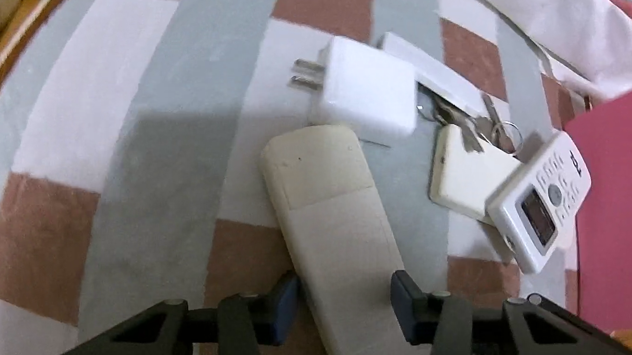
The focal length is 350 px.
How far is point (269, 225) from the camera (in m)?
0.171
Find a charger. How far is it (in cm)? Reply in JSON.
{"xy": [365, 89], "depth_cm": 17.6}
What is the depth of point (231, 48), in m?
0.189
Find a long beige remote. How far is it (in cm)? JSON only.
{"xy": [324, 196], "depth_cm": 15.5}
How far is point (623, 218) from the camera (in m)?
0.214
